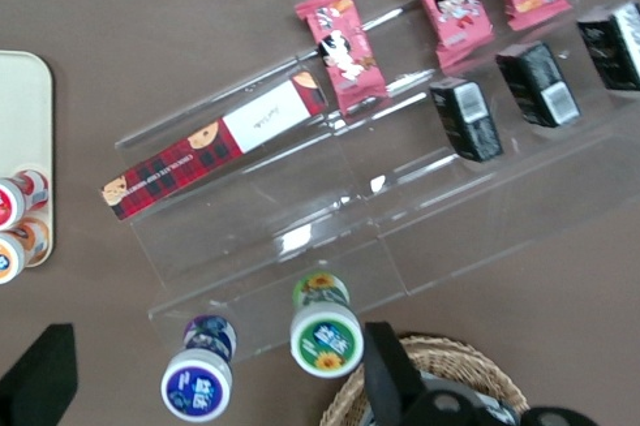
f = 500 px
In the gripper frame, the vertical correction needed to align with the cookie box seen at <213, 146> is 2.0 cm up.
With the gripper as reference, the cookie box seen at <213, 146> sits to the left.
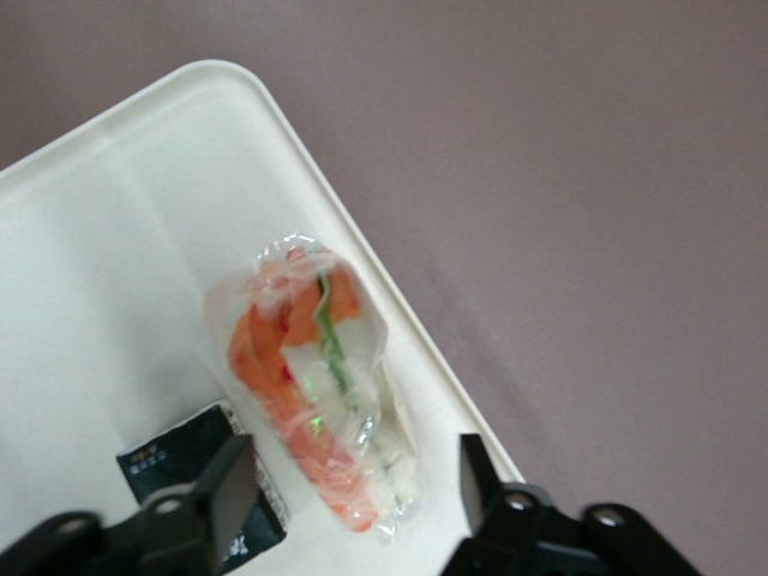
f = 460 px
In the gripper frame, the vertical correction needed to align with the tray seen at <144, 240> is 6.7 cm up.
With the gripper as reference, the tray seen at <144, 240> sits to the left.
